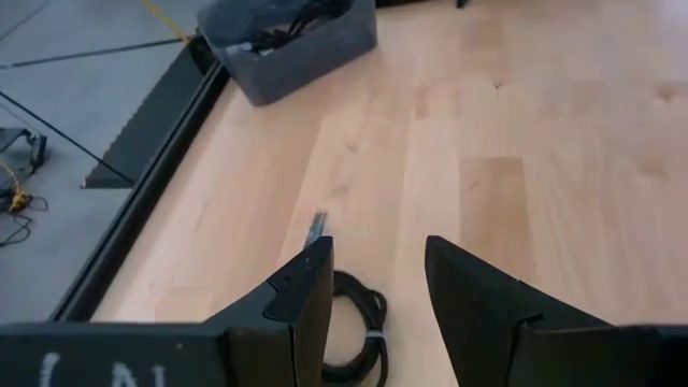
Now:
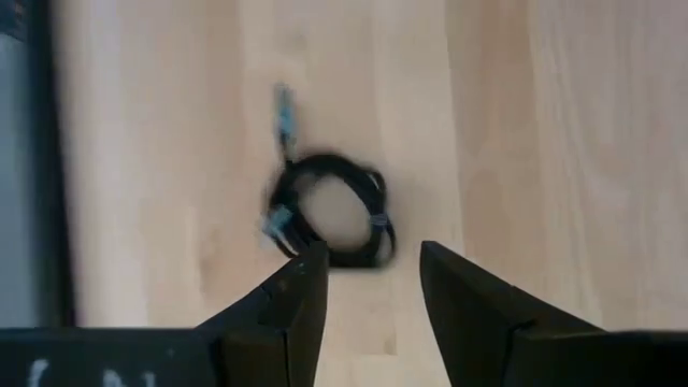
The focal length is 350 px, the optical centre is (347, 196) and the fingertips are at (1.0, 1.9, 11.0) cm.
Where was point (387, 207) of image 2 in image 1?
[385, 329]
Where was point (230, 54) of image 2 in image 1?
[289, 191]
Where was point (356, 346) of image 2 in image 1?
out of view
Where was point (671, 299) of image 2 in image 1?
out of view
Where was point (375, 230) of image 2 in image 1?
[368, 344]
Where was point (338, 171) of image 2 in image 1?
[349, 292]
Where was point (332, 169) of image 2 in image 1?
[346, 289]
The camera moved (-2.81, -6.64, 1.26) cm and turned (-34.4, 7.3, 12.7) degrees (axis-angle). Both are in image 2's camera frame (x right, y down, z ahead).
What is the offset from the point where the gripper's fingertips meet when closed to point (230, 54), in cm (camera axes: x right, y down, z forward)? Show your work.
In image 1: (289, 191)
Lens distortion: small
Corrected for the turn = (289, 191) rotated by (34.4, -7.3, -12.7) degrees = (196, -30)
Parallax in y = -30 − 54 = -84 px
Pixels from centre = -30 − 196 = -226 px
Depth = (focal length × move down − pixels from centre × move ahead) / parallax = (350 × (-6.64) − (-226) × 1.26) / (-84) = (-2324 − (-284.76)) / (-84) = -2039.24 / (-84) = 24.3 cm
Right of the camera ≈ -8.2 cm
Down from the camera ≈ -10.0 cm
Offset = (right, down, depth) − fingertips = (-8.2, -10.0, 24.3) − (1.0, 1.9, 11.0) = (-9.2, -11.9, 13.3) cm
Between the fingers? no
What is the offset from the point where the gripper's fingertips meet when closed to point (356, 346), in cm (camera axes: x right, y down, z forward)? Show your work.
In image 1: out of view, so can't triangulate
Depth by eye ≈ 23.6 cm
Right of the camera = (x − centre x) × depth / focal length = (356 − 347) × 23.6 / 350 = 0.6 cm
Down from the camera = (y − centre y) × depth / focal length = (346 − 196) × 23.6 / 350 = 10.1 cm
Offset = (right, down, depth) − fingertips = (0.6, 10.1, 23.6) − (1.0, 1.9, 11.0) = (-0.4, 8.2, 12.6) cm
Between the fingers? no
